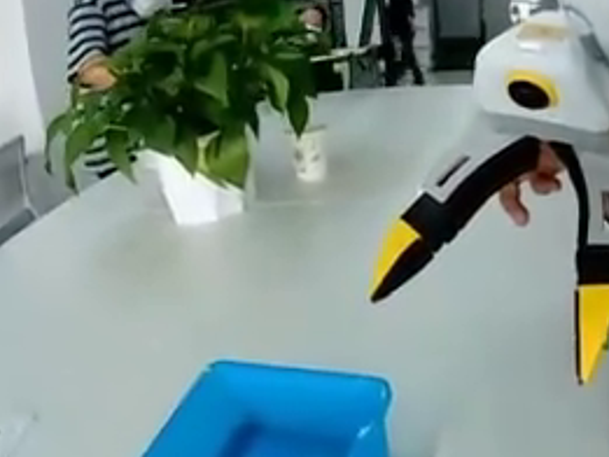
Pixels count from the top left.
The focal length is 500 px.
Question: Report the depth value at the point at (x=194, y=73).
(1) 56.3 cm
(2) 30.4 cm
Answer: 1

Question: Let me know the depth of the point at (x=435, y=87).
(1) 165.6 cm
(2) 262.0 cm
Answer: 1

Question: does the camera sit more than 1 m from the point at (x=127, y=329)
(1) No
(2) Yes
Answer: 1

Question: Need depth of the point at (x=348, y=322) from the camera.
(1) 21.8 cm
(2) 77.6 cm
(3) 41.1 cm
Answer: 3

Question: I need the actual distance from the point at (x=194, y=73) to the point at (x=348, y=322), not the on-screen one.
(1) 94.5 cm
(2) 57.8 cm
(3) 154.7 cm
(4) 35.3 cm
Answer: 4

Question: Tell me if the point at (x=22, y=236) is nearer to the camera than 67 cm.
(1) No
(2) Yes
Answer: 1

